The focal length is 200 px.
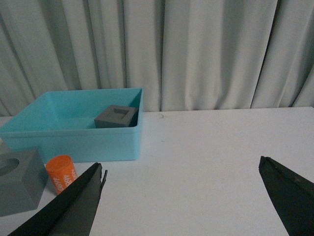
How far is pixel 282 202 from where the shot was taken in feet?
0.28

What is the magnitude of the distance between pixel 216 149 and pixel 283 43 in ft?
1.20

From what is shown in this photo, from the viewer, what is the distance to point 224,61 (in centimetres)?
61.4

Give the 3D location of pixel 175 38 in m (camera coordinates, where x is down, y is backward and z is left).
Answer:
(-0.229, -0.547, -0.051)

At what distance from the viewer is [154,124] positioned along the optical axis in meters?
0.63

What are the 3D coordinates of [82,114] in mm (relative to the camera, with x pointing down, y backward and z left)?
(-19, -665, 256)

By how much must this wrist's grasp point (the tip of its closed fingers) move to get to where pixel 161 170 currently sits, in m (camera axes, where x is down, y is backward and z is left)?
(0.094, -0.357, -0.001)

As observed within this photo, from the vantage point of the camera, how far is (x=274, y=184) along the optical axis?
3.52 inches

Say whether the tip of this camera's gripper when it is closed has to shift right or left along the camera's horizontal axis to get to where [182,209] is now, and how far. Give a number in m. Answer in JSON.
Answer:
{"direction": "right", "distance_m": 0.039}

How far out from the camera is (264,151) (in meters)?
0.51

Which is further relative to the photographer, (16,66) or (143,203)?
(16,66)

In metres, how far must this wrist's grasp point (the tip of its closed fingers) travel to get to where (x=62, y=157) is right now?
0.34

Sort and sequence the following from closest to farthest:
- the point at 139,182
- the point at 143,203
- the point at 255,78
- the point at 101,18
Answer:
1. the point at 143,203
2. the point at 139,182
3. the point at 101,18
4. the point at 255,78

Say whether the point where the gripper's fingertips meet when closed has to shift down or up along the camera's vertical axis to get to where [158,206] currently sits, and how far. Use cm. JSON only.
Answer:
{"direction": "down", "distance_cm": 14.3}

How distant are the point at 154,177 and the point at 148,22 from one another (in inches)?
16.28

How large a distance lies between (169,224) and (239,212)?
0.13 meters

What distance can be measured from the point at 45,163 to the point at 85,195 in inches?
18.84

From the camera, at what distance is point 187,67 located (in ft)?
1.96

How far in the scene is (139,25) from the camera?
1.756ft

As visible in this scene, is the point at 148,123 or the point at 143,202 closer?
the point at 143,202

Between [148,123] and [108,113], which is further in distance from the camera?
[148,123]

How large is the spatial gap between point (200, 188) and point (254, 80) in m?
0.42

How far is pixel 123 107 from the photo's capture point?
55.1 centimetres

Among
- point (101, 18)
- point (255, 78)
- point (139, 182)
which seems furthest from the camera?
point (255, 78)

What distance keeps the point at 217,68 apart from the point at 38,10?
0.54 m

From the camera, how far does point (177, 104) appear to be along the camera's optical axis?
27.08 inches

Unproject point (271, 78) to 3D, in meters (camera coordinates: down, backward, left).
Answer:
(-0.135, -0.627, -0.368)
